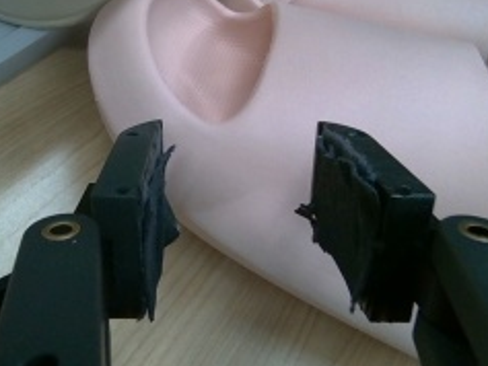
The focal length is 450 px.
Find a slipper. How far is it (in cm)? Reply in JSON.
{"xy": [223, 72], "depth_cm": 15.4}
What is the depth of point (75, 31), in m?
0.200
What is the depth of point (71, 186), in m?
0.173
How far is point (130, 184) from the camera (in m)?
0.077
